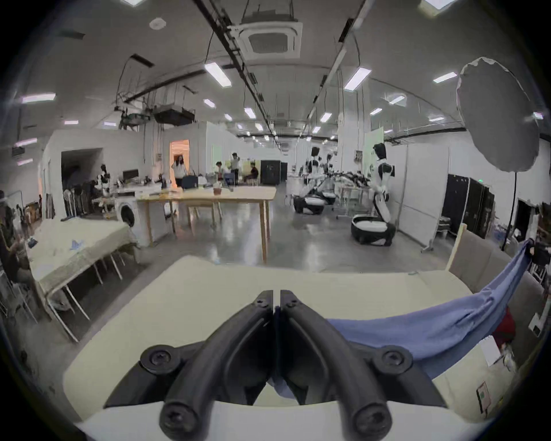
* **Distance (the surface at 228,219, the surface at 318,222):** 1.8 meters
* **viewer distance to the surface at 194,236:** 2.4 meters
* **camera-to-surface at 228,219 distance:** 3.3 meters
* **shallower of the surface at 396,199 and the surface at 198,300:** The surface at 198,300
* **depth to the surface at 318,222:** 3.2 meters
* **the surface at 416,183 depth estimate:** 2.2 meters
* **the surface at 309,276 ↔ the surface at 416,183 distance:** 2.9 meters
